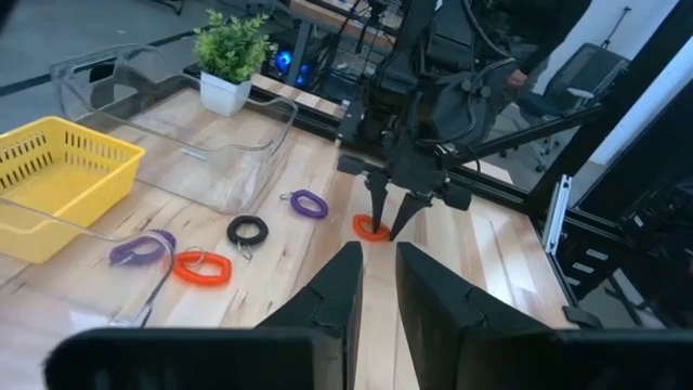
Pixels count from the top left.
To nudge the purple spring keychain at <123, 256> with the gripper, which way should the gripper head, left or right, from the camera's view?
left
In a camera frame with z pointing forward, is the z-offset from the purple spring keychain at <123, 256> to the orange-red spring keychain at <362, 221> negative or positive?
positive
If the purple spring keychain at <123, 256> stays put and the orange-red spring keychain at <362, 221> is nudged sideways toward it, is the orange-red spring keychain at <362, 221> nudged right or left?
left
